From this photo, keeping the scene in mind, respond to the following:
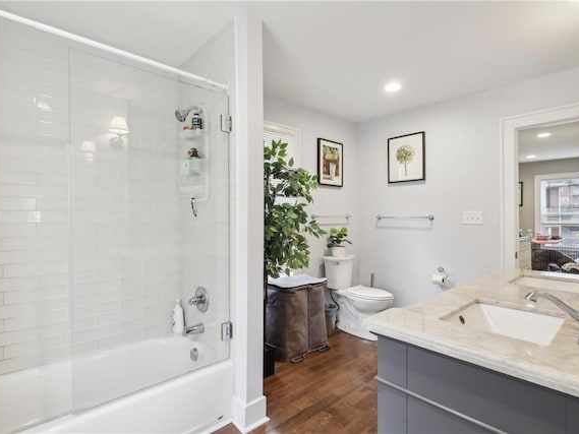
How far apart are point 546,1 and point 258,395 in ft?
8.93

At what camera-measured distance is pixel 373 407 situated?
2.01 metres

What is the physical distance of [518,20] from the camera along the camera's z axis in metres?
1.88

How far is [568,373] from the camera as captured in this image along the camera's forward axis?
0.80m

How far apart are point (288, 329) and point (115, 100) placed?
215 centimetres

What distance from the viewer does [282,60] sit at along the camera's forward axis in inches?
92.0

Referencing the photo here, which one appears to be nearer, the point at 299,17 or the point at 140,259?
the point at 299,17

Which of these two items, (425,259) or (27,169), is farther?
(425,259)

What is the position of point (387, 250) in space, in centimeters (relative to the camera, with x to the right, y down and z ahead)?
(110, 38, 356)

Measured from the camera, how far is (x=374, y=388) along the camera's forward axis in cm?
222

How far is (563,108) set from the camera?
2512 millimetres

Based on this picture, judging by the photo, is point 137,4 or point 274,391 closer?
point 137,4

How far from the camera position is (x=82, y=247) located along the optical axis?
1.94 metres

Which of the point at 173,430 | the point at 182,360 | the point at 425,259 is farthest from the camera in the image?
the point at 425,259

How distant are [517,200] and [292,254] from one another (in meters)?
2.06

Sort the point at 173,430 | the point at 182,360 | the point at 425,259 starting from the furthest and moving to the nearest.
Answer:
1. the point at 425,259
2. the point at 182,360
3. the point at 173,430

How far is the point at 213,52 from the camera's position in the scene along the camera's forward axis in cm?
207

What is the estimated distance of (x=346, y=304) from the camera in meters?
3.26

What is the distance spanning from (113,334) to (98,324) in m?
0.13

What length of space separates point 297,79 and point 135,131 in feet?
4.55

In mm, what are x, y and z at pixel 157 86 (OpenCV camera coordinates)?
(-870, -856, 2010)

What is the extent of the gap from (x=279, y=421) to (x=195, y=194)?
1.53 metres

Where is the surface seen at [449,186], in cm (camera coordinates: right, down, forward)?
(157, -30, 311)
